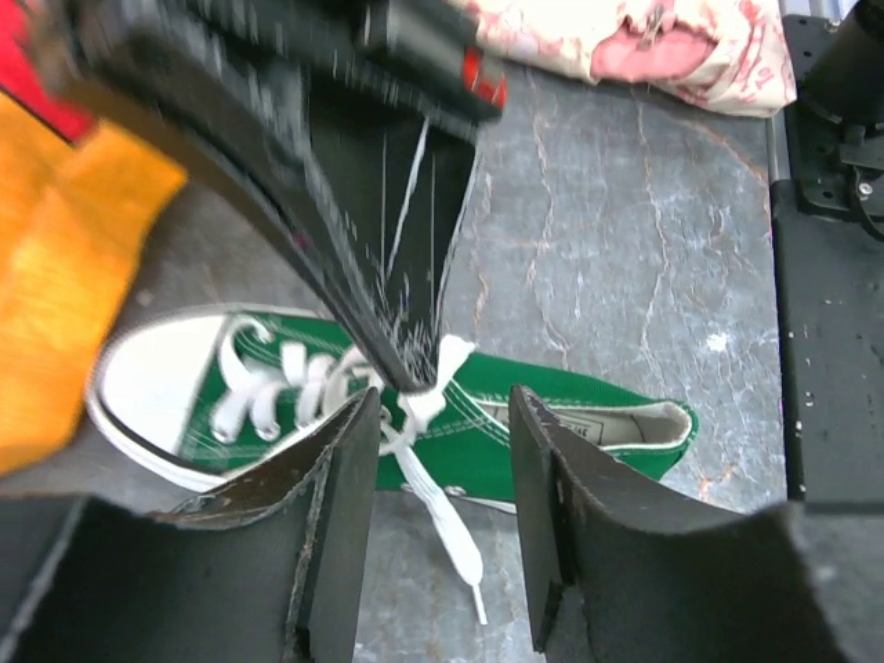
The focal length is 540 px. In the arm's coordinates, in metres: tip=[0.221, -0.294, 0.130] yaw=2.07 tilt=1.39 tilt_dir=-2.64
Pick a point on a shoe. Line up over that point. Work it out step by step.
Shoe: at (200, 392)
Going straight down, the gripper lands at: (449, 468)
Gap right in the image: about -0.106 m
Gap up in the image: about 0.035 m
Image right, in the arm's axes = (cos(yaw), sin(yaw)) = (cos(2.07), sin(2.07)) = (-0.479, 0.878)
Image up, in the arm's axes = (-sin(yaw), cos(yaw)) = (-0.878, -0.479)
Move = gap right * image right + gap up * image up = -0.106 * (-0.479, 0.878) + 0.035 * (-0.878, -0.479) = (0.020, -0.110) m
New position = tip + move = (0.221, -0.294) + (0.020, -0.110) = (0.241, -0.404) m
Distance to move = sqrt(0.020^2 + (-0.110)^2) = 0.112 m
Lined up before the move (within 0.02 m)? 0.112 >= 0.02, so no
